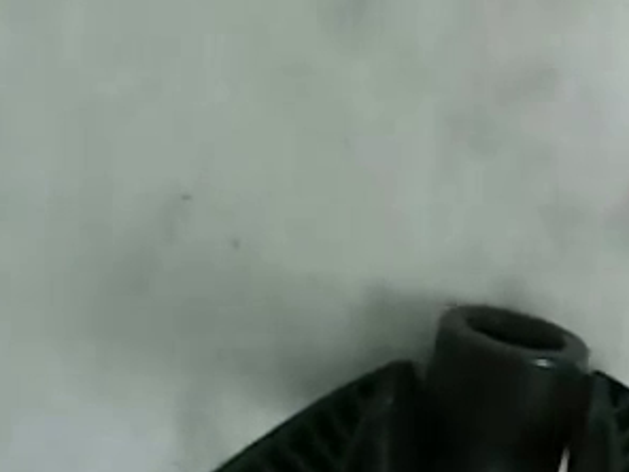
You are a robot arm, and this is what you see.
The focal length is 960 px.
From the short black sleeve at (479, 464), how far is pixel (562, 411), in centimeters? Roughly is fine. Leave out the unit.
1
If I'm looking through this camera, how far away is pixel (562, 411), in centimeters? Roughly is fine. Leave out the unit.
11
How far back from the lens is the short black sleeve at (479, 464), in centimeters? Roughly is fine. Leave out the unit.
11
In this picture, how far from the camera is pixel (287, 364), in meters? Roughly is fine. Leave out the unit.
0.12
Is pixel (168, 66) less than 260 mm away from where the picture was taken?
yes
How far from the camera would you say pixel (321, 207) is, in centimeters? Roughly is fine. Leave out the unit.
11
